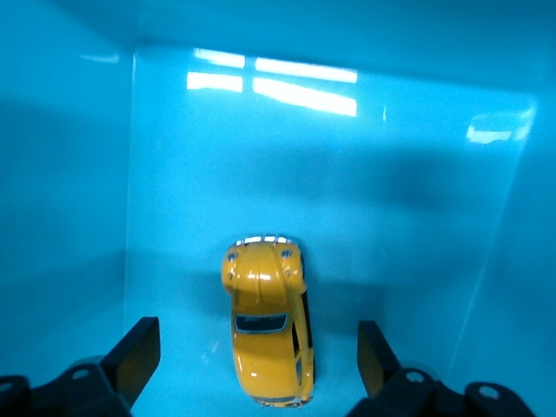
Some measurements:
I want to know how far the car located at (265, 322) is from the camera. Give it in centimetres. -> 18.0 centimetres
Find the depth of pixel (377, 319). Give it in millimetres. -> 209 millimetres
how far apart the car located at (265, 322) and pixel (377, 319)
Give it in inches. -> 2.9 inches
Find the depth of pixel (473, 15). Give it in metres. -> 0.118 metres
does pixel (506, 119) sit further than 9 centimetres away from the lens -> yep
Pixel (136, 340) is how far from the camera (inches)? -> 5.1 inches
